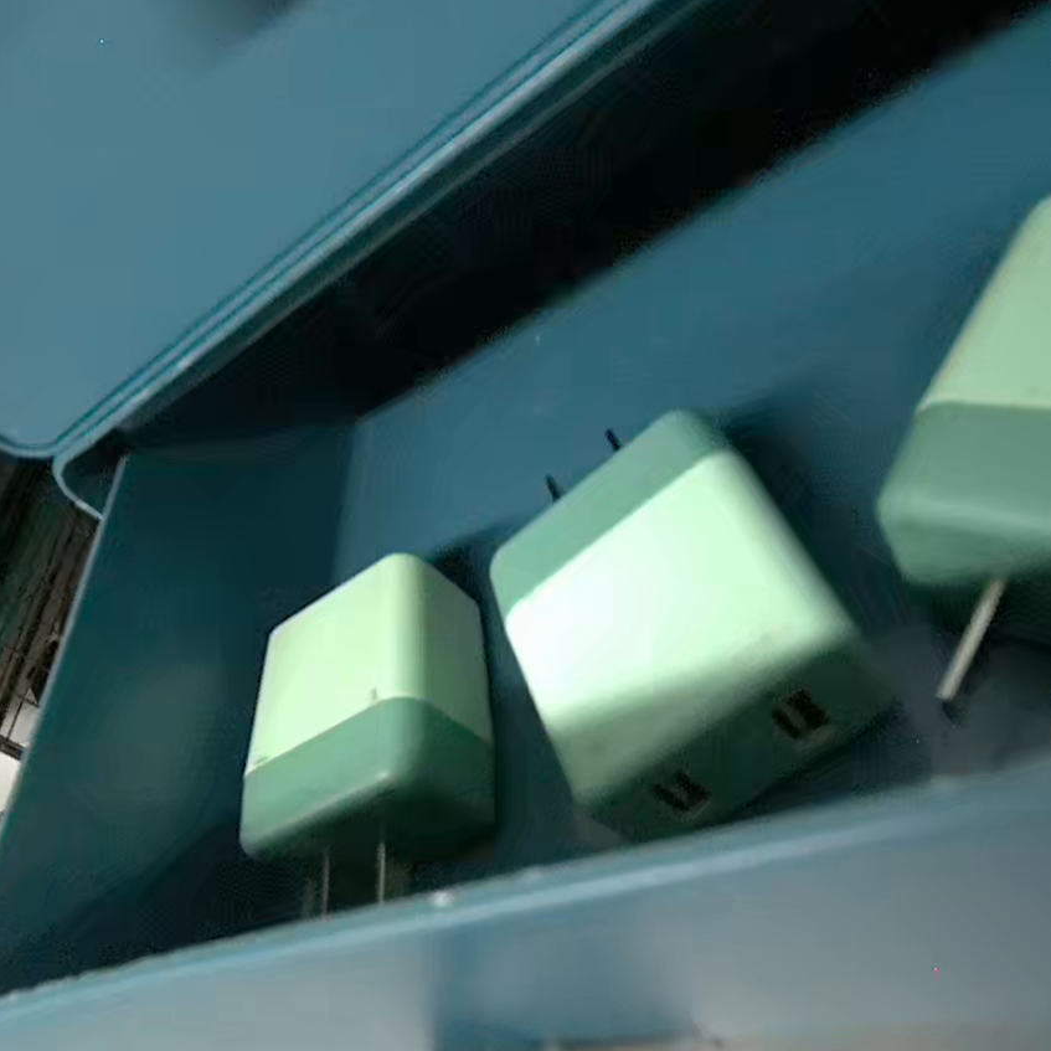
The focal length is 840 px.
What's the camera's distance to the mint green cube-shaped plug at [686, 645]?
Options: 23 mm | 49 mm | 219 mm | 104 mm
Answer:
104 mm
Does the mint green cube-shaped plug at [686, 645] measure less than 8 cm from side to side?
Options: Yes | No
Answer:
Yes
